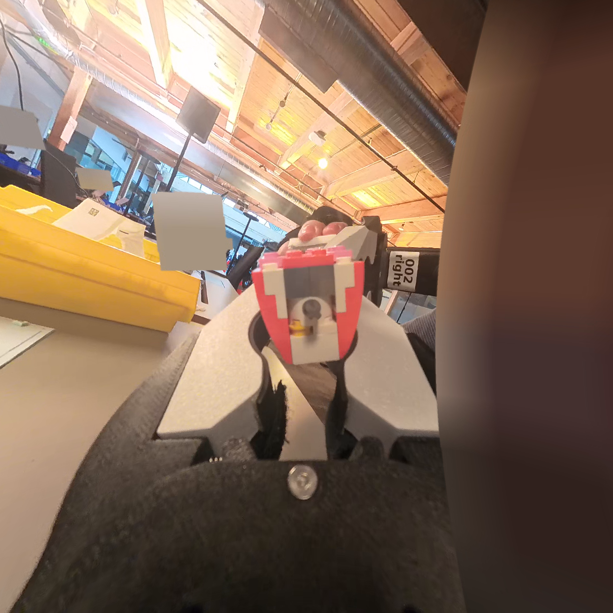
### So how far away from us is the spot at (75, 76) in this picture, in centimeters? Tell me briefly.
About 433.7 cm.

### Looking at this photo, is the spot at (338, 237) or the spot at (78, 286) farther from where the picture was taken? Answer in a sentence.
I think the spot at (78, 286).

### I want to know how far the spot at (234, 322) is from the camera. (Unit: centimeters) Tell me briefly.
Roughly 9.8 cm.

### camera to the spot at (72, 393) distance pls
(Unit: centimeters) Tell me briefly.
Depth: 20.3 cm.

